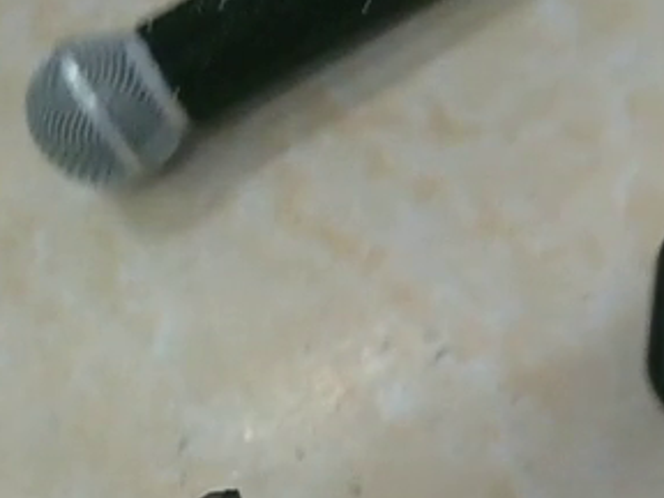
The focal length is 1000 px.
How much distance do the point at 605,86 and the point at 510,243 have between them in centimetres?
6.6

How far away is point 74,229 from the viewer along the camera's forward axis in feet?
1.253

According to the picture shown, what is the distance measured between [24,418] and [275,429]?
0.091 metres

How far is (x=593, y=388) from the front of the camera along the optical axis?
290mm

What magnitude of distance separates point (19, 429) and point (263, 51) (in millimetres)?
152

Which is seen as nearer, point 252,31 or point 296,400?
point 296,400

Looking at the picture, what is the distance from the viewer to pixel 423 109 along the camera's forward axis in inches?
14.10

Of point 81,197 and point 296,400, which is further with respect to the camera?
point 81,197

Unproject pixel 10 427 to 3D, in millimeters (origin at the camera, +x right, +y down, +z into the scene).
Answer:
(-107, 61, 351)

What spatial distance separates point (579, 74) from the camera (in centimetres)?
34.4

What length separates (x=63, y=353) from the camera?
358 mm

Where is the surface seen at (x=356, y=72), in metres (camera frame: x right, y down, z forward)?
(0.010, -0.063, 0.375)

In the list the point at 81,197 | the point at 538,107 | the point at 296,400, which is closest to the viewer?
the point at 296,400

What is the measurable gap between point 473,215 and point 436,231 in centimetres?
1.3

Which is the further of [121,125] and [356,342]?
[121,125]

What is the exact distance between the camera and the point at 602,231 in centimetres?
31.4

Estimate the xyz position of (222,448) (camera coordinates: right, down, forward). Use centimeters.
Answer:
(-3.4, 6.4, 32.1)

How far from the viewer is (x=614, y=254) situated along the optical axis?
309mm

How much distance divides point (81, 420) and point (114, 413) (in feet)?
0.038

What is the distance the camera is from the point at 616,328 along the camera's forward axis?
0.297 metres

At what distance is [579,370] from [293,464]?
0.093 m

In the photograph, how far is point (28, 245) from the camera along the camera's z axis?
386 mm

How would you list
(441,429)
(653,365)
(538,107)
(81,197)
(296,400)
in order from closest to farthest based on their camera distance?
(653,365), (441,429), (296,400), (538,107), (81,197)
